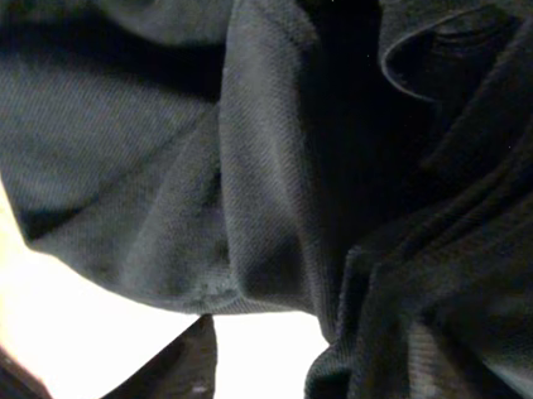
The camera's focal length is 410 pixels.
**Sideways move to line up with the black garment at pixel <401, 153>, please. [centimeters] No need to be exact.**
2 cm to the right

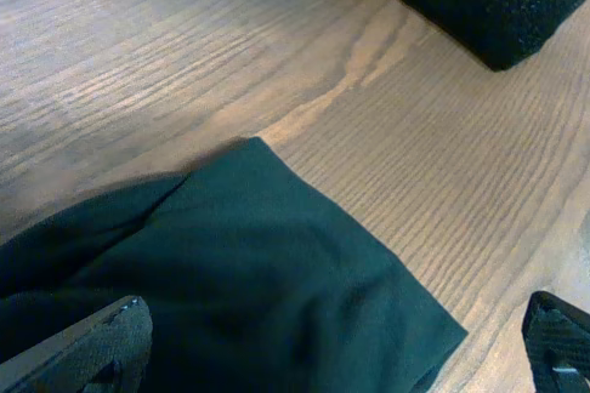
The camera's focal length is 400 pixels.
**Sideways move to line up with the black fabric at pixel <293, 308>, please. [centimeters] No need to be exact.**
2 cm to the left

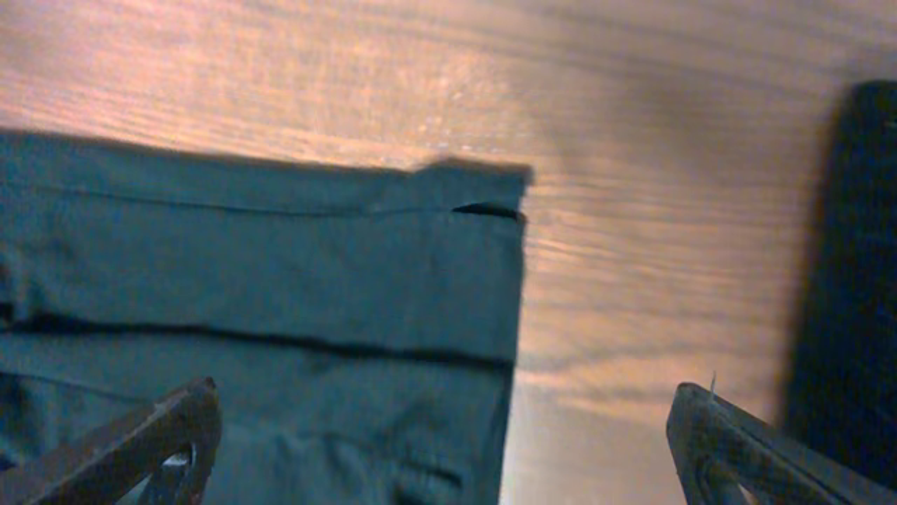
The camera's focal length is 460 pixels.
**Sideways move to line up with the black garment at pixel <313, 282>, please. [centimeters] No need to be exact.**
8 cm to the left

